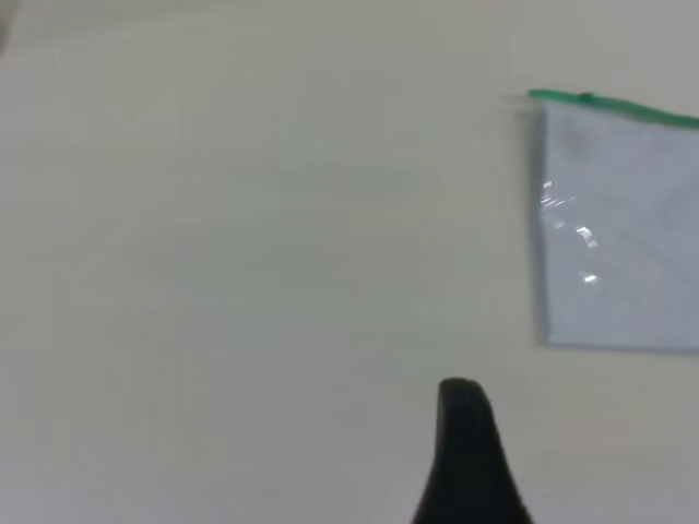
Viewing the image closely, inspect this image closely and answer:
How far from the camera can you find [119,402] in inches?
18.55

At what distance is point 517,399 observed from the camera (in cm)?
50.5

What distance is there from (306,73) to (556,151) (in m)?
0.236

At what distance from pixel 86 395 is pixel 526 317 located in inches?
13.14

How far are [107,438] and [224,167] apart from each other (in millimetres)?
233

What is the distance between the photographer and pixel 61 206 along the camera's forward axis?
0.530m

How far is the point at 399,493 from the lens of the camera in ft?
1.531

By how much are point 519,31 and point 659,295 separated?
0.957 ft

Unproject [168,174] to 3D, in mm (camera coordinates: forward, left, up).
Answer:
(553, 155, 79)

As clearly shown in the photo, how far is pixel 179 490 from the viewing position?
17.77 inches

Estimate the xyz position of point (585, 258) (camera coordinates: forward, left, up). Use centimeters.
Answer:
(56.2, -19.1, 1.0)

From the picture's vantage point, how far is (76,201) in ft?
1.751

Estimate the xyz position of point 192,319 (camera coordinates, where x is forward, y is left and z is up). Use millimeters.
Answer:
(502, 123, -37)

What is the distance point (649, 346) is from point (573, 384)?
7.4 cm

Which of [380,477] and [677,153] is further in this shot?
[677,153]

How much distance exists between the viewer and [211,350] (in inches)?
19.44

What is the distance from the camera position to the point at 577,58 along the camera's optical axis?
0.653 meters

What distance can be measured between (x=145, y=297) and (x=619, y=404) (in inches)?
14.47

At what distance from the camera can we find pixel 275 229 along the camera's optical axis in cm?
54.3

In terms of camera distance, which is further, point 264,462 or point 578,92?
point 578,92

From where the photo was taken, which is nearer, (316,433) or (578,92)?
(316,433)
